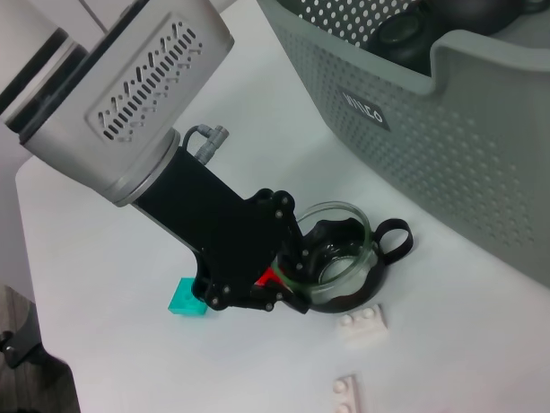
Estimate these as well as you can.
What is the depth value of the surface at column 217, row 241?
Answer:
32.0 centimetres
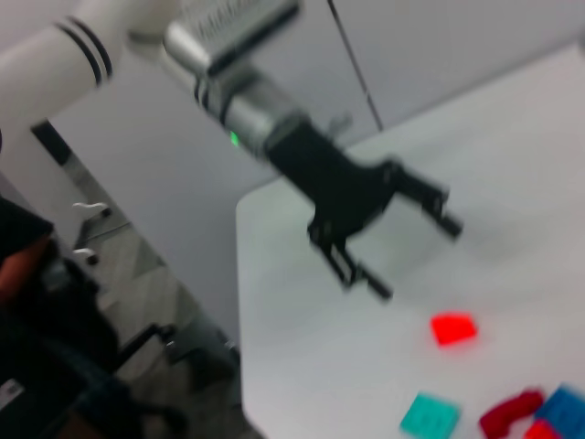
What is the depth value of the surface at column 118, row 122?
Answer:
74.7 centimetres
